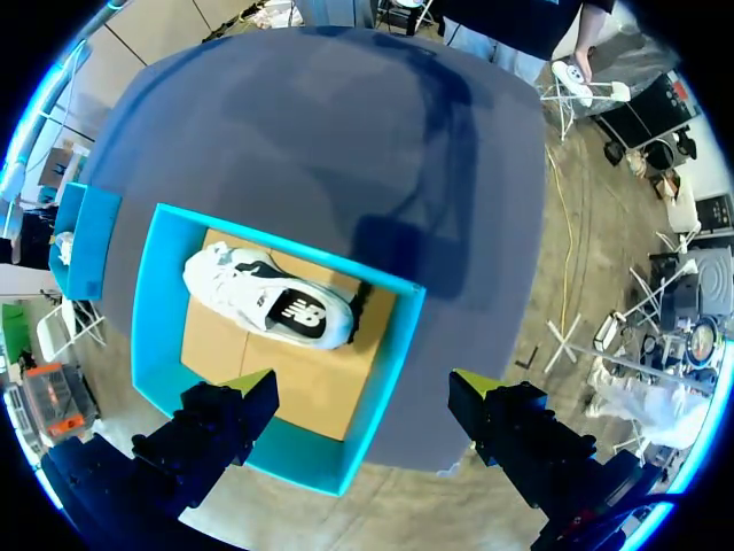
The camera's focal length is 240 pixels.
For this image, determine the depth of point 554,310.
115.6 cm
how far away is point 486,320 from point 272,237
35.0 cm
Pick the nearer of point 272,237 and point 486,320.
point 272,237
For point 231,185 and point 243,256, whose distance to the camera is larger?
point 231,185
